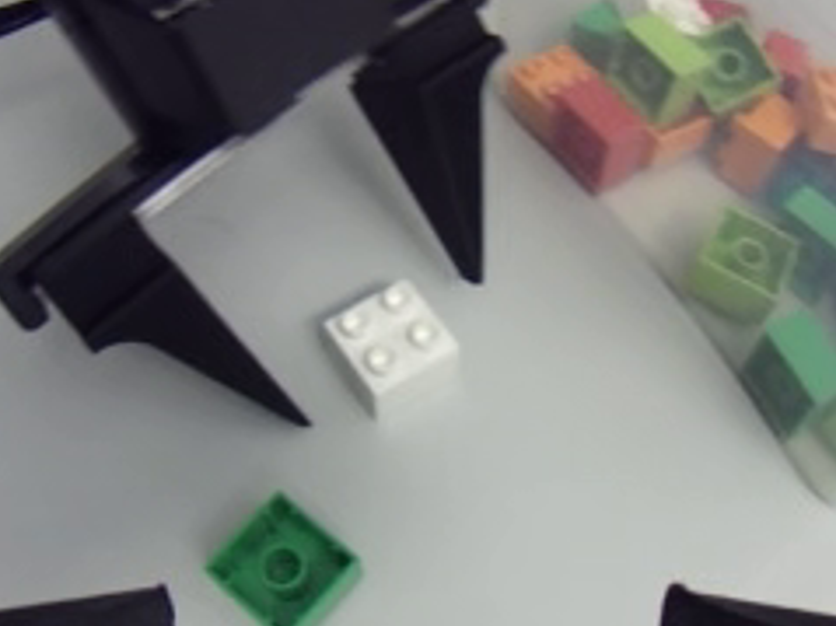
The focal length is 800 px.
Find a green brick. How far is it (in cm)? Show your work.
Pixel: (285, 568)
Opposite edges: (249, 609), (322, 529)
Size in pixels = sqrt((322 - 249)^2 + (609 - 529)^2) = 108 px
Real size ≈ 3.2 cm
Distance = focal length * real size / size in pixels = 800 * 3.2 / 108 = 23.7 cm
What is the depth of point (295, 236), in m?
0.291
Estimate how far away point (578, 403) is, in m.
0.263
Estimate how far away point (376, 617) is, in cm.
23.0
